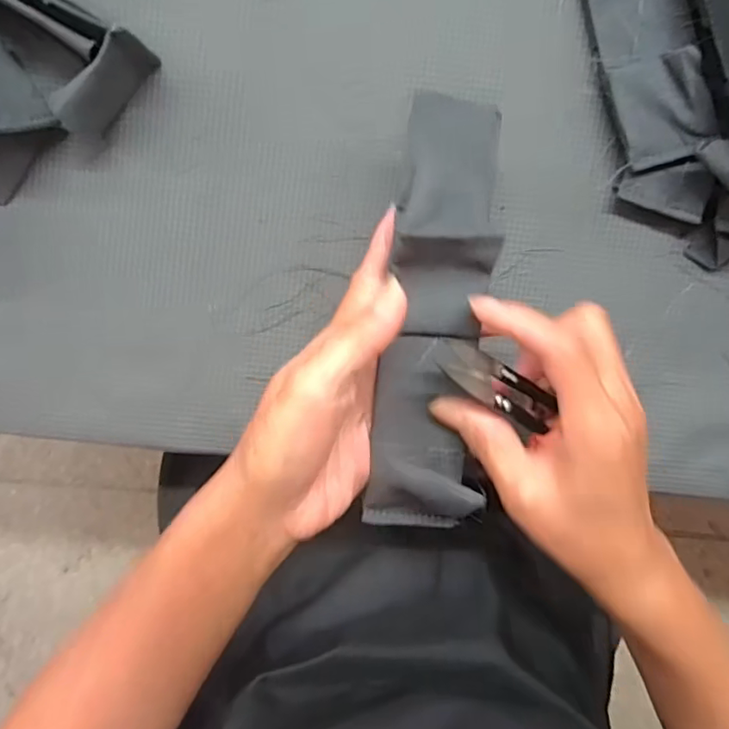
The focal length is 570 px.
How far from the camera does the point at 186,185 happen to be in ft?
1.00

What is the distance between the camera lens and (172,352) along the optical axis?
0.32 meters

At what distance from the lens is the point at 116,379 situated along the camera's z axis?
1.046ft

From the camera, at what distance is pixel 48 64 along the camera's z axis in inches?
11.81

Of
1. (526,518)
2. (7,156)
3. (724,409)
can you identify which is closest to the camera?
(526,518)

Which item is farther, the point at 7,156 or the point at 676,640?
the point at 7,156

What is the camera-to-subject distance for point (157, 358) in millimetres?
316

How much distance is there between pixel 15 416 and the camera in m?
0.32

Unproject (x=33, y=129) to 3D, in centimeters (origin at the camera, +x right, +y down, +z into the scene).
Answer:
(-16.3, -11.6, 27.8)

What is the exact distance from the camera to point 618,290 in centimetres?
32.1

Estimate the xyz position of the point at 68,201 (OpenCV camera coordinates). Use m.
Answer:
(-0.159, -0.088, 0.304)

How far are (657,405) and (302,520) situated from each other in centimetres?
22.7

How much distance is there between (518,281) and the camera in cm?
31.7

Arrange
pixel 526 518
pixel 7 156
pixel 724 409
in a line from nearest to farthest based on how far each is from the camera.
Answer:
pixel 526 518 < pixel 7 156 < pixel 724 409

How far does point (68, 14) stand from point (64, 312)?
0.483 ft

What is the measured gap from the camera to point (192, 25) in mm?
294

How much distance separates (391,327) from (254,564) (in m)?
0.12

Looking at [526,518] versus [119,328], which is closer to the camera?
[526,518]

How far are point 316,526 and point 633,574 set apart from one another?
13.3cm

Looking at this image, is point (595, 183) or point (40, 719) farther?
point (595, 183)

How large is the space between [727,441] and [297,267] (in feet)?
0.88

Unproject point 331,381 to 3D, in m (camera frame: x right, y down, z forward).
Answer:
(-0.013, 0.006, 0.213)

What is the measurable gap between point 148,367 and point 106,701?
6.36 inches
